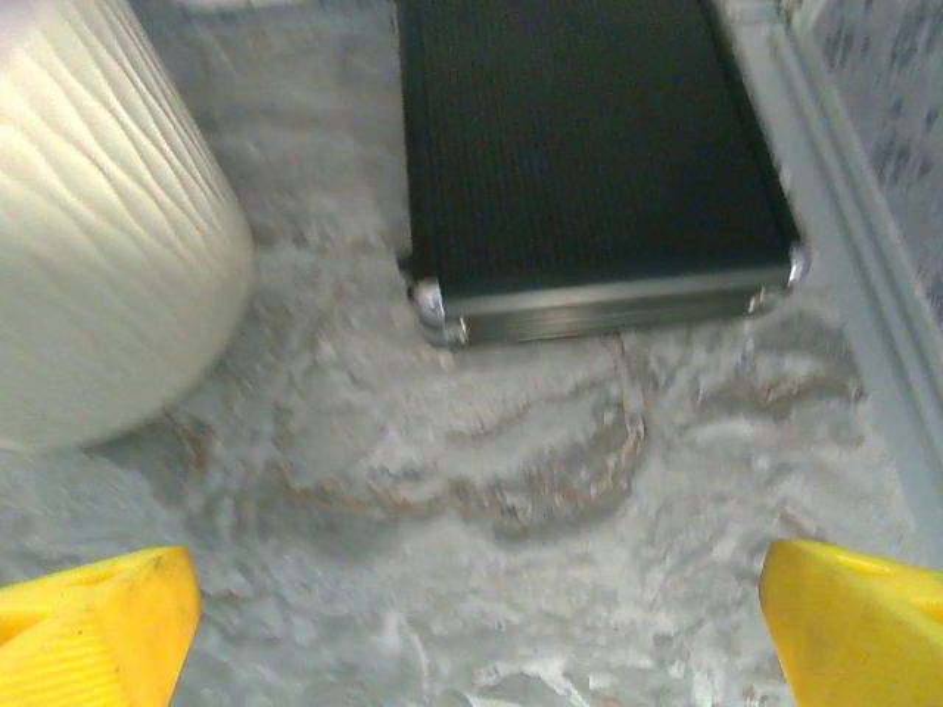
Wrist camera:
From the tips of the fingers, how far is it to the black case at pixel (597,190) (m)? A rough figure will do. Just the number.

0.26

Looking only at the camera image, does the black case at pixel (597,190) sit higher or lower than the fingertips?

higher

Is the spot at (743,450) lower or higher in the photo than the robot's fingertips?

higher

